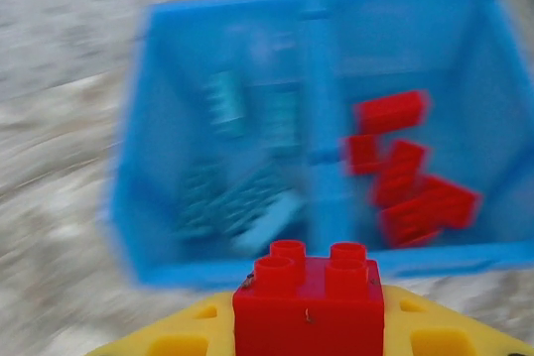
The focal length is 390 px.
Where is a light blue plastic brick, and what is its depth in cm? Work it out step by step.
Position in the image: (254, 210)
Endpoints: (226, 235), (288, 187)
Apparent size = sqrt((288 - 226)**2 + (235 - 187)**2) = 78 px
Physical size ~ 6.7 cm
Distance = focal length * physical size / apparent size = 390 * 6.7 / 78 = 33.5 cm
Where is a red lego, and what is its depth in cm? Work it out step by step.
Position in the image: (309, 313)
Endpoints: (235, 312), (383, 319)
Apparent size = sqrt((383 - 235)**2 + (319 - 312)**2) = 148 px
Physical size ~ 2.9 cm
Distance = focal length * physical size / apparent size = 390 * 2.9 / 148 = 7.6 cm
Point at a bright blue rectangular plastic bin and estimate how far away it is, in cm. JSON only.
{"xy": [344, 46], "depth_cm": 38.4}
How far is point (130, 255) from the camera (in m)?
0.273
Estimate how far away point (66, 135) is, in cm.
43.1
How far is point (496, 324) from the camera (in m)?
0.303
